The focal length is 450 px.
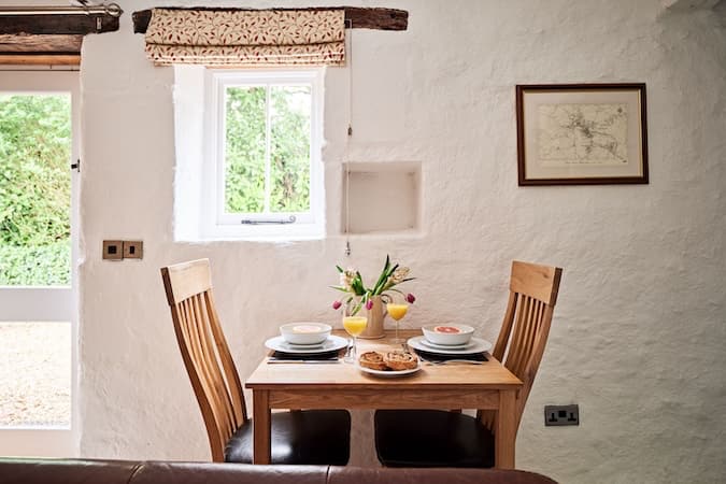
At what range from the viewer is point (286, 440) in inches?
55.8

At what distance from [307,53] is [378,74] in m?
0.32

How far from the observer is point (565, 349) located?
1.93 meters

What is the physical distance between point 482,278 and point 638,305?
26.6 inches

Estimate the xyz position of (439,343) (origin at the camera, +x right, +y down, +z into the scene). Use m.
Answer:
(0.25, 0.34, 1.50)

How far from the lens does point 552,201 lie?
6.39 feet

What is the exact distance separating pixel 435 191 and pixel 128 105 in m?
1.39

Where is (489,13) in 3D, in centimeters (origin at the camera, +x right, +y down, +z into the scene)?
(55, -100, 197)

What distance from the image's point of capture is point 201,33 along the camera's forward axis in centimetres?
193

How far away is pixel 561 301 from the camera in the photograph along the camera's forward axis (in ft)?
6.38

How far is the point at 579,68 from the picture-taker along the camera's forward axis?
197 centimetres

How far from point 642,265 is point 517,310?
69 cm

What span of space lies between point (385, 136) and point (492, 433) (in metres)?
1.23

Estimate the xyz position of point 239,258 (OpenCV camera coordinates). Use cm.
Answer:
(-54, 7, 196)

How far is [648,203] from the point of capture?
194 centimetres

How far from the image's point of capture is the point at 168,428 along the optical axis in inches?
76.9

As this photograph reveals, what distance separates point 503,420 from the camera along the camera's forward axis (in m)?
1.22

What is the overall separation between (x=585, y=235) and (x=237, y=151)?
1645mm
